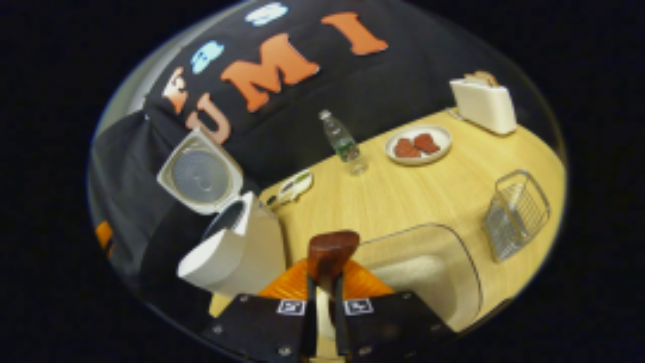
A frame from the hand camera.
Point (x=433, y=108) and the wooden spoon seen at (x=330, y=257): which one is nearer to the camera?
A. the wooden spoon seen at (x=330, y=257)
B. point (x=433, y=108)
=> A
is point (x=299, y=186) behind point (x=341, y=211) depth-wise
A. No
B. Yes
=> B
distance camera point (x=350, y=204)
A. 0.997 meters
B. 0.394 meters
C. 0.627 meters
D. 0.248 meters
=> B
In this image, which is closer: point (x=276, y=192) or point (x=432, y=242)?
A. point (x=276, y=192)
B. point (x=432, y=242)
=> B
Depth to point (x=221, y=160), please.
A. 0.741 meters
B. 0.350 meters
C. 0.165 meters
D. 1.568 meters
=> B
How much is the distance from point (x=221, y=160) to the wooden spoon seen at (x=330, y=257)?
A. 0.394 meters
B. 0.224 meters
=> A
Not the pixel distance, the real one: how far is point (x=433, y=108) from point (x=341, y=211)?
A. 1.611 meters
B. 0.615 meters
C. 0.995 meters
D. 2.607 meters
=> B
